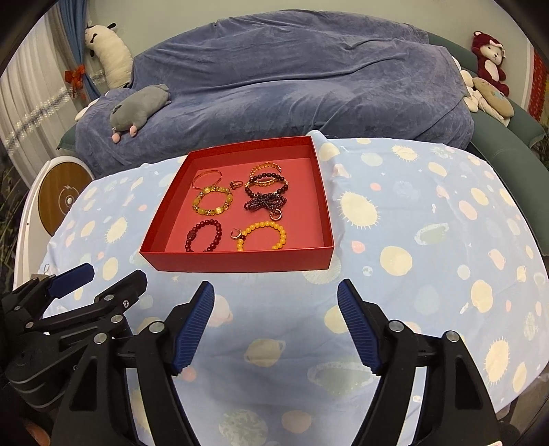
Of point x=243, y=165 and point x=336, y=213, the one sitting further away is point x=243, y=165.
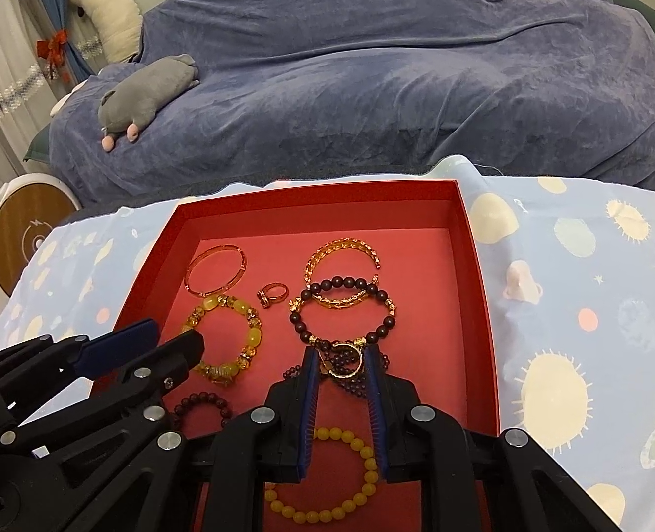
Of point x=456, y=332 and point x=532, y=233, the one sitting further away is point x=532, y=233.
